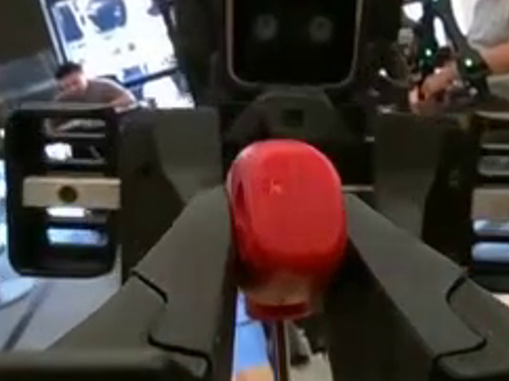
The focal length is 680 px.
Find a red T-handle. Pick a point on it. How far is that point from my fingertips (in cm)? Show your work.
Where the fingertips would meet: pixel (275, 226), depth ≈ 11.0 cm
Red T-handle: pixel (287, 207), depth ≈ 9.0 cm
Forward = object depth - fingertip depth = 9.0 - 11.0 = -2.0 cm
Right of the fingertips ≈ 0.0 cm
Down from the fingertips ≈ -0.6 cm
Total distance = √(forward² + right² + down²) = √((-2.0)² + 0.0² + (-0.6)²) = 2.1 cm
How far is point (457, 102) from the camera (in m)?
2.331
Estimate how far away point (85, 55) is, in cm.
459.2
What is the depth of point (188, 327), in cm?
6.4
